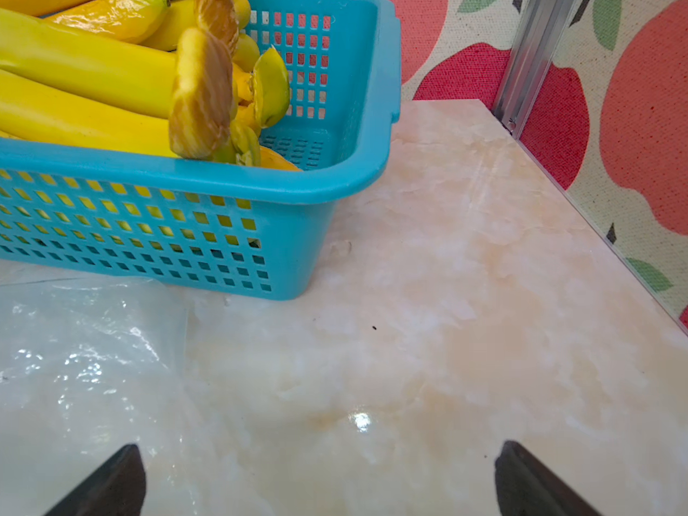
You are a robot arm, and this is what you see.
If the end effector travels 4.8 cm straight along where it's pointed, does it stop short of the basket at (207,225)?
Yep.

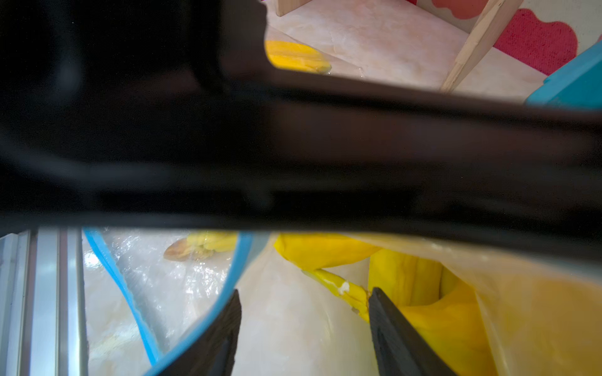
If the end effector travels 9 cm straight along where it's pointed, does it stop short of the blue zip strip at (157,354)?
Nope.

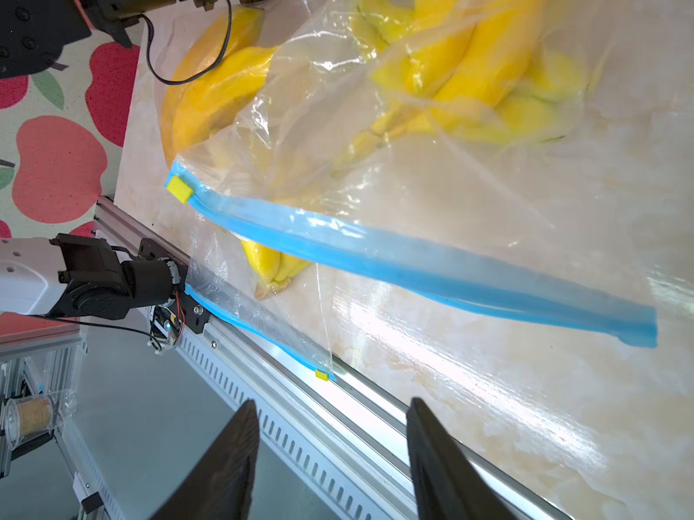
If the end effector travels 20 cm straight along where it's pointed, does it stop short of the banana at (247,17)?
Yep.

